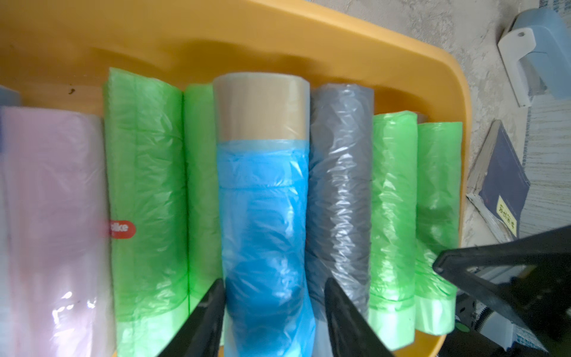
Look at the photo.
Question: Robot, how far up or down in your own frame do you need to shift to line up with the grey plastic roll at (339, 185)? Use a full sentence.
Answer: In gripper coordinates, the vertical delta from the gripper's pointing axis to the grey plastic roll at (339, 185) is 36 millimeters up.

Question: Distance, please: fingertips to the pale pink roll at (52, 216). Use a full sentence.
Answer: From the fingertips, the distance to the pale pink roll at (52, 216) comes to 109 millimeters.

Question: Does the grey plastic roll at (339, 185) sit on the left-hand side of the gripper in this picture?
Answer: No

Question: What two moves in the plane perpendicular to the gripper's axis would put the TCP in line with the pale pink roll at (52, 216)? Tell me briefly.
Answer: Move the gripper 105 millimeters left and 29 millimeters up.

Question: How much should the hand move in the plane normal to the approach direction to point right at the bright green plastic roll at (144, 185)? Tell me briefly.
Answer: Move the gripper 68 millimeters left and 35 millimeters up.

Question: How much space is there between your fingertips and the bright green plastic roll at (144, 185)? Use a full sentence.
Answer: The separation between the fingertips and the bright green plastic roll at (144, 185) measures 82 millimeters.

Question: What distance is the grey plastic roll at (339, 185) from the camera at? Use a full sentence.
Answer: The camera sees the grey plastic roll at (339, 185) at a depth of 103 millimeters.

